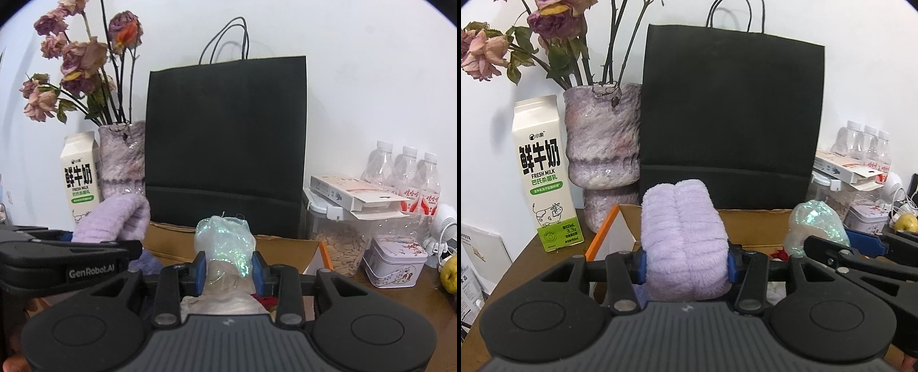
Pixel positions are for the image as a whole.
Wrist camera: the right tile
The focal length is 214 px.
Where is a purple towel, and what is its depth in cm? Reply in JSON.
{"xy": [684, 240], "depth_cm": 11.6}
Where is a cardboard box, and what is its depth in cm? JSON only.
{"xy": [755, 226], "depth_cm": 30.6}
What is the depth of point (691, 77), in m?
0.24
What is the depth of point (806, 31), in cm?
28.0
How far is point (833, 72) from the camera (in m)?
0.31
